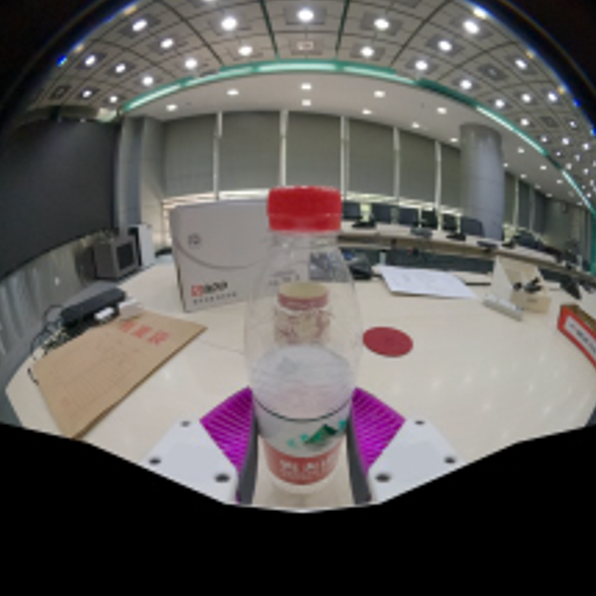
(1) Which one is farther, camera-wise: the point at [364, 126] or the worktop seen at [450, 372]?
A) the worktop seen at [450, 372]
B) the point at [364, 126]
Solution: B
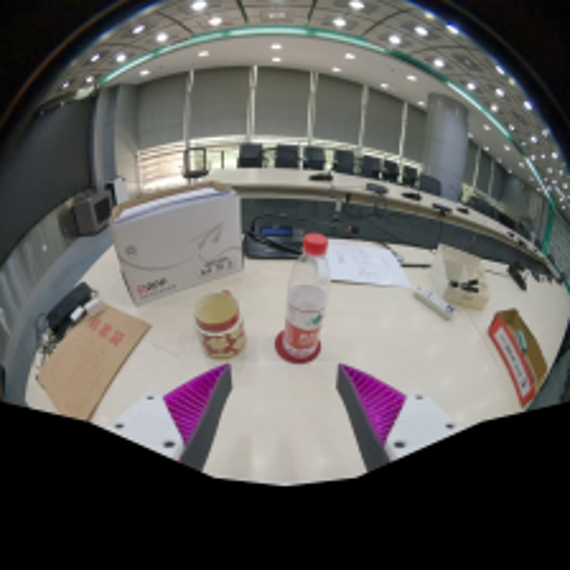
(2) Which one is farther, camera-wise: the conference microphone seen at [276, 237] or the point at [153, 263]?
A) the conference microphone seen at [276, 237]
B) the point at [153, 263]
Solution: A
